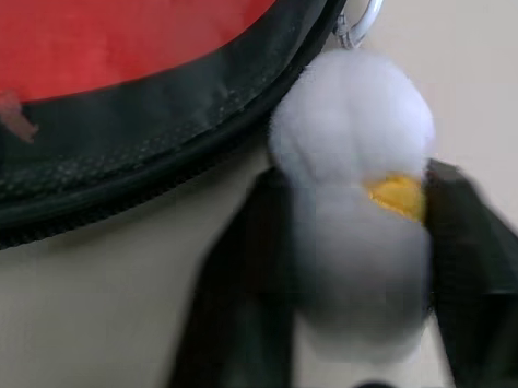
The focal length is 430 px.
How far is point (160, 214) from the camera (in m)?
0.087
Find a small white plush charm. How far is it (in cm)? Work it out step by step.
Location: (353, 130)
Endpoints: (346, 357), (354, 51)
Apparent size = √((354 − 346)² + (357 − 51)²) = 306 px
Real size ≈ 5.9 cm
Depth = focal length × real size / apparent size = 430 × 5.9 / 306 = 8.3 cm
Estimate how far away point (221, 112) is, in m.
0.090
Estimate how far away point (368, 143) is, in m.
0.080
